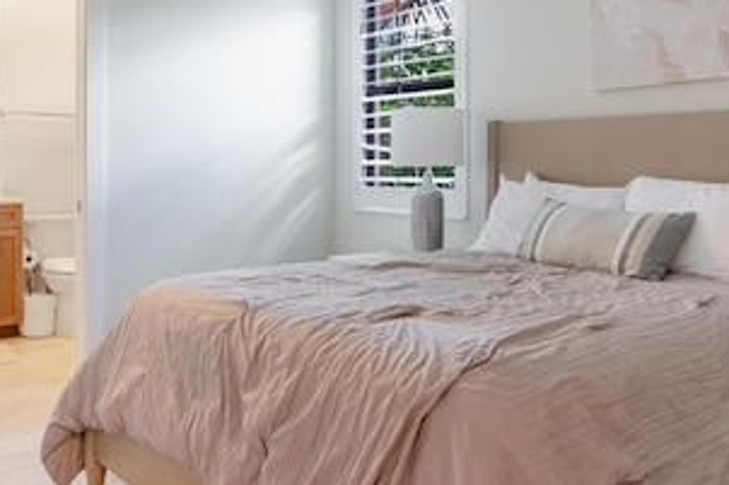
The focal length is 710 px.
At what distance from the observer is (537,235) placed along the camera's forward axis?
2.93m

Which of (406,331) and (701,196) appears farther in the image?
(701,196)

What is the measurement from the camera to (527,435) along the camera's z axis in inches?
54.2

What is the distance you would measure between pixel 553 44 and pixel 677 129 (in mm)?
747

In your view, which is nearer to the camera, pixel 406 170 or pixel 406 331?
pixel 406 331

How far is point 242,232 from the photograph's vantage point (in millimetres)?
4203

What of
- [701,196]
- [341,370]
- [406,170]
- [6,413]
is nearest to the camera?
[341,370]

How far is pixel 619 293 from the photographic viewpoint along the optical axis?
2254mm

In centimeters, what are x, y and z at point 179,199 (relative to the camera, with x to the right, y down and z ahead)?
(-104, -25, 389)

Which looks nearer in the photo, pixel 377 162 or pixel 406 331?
pixel 406 331

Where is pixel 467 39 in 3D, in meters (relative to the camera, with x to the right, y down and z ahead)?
(0.55, -1.12, 3.84)

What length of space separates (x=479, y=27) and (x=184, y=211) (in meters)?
1.90

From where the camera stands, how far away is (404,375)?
149 cm

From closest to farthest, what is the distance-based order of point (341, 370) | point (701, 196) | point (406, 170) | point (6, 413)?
point (341, 370)
point (701, 196)
point (6, 413)
point (406, 170)

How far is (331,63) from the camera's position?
14.9 ft

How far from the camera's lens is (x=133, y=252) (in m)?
3.73

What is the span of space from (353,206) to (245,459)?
2.88 metres

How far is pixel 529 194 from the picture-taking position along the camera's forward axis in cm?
333

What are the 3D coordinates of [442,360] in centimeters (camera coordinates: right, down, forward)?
(15, 23, 148)

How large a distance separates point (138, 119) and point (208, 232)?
0.77 metres

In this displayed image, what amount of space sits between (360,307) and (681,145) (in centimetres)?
184

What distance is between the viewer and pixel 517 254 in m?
3.05

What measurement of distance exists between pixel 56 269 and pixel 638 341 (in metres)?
3.90
